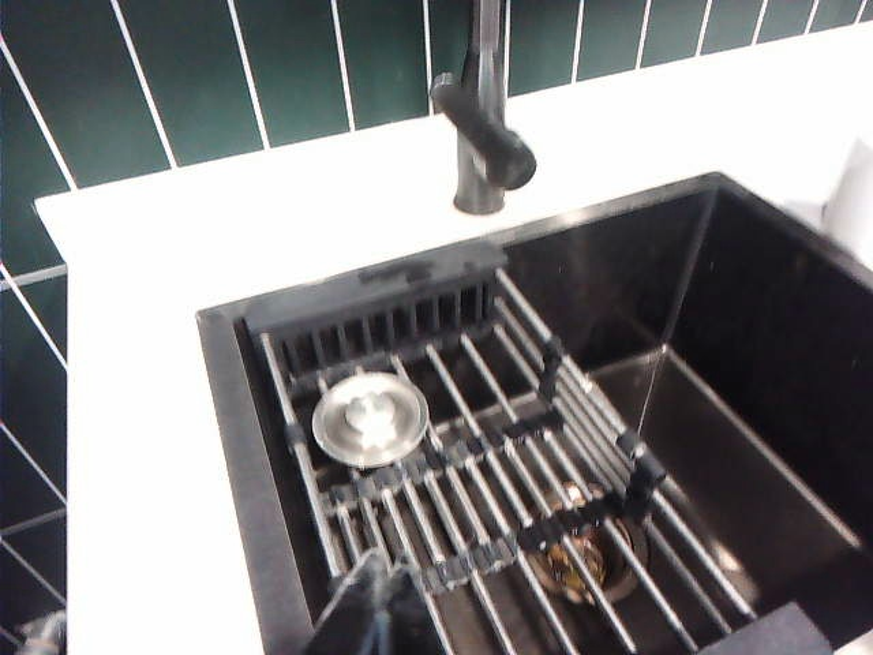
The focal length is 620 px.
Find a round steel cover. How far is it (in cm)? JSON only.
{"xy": [371, 416], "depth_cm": 45.7}
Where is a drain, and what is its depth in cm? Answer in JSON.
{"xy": [555, 569], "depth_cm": 54.5}
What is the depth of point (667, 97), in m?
0.67
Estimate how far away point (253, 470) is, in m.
0.36
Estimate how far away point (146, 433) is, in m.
0.39
